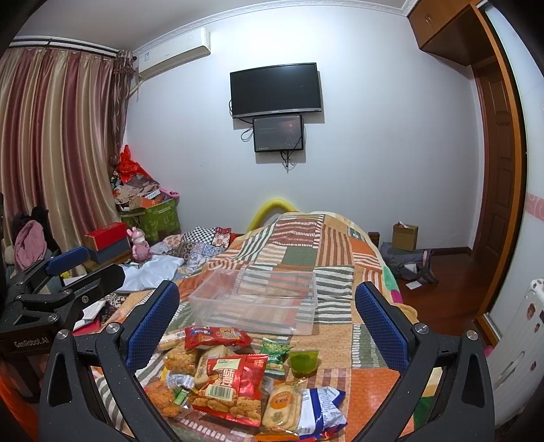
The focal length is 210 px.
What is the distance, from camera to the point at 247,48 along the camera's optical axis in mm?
1385

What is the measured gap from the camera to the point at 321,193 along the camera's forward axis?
170.2cm

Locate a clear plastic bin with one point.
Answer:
[255, 301]

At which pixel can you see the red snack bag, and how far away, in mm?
(231, 384), 196 mm

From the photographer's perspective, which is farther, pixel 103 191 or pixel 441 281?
pixel 103 191

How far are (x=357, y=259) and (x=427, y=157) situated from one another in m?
1.52

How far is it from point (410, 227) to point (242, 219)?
1445 mm

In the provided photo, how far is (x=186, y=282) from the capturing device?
0.61 m

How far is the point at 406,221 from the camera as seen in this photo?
1609 mm

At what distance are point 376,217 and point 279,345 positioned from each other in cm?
165.8

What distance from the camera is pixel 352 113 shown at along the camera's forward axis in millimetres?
1426

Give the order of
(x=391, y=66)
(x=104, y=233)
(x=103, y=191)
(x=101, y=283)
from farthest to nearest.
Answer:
1. (x=103, y=191)
2. (x=391, y=66)
3. (x=104, y=233)
4. (x=101, y=283)

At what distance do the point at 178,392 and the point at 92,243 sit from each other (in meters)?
1.17

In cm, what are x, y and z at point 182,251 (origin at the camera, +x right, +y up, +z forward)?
(-51.9, -15.5, 121.9)

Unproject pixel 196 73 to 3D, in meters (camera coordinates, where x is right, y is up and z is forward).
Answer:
(-0.668, 1.451, 1.541)

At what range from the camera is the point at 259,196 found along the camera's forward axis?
181.9 centimetres

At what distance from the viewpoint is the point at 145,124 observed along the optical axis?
180.1 centimetres

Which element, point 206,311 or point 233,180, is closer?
point 206,311

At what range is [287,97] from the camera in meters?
1.43
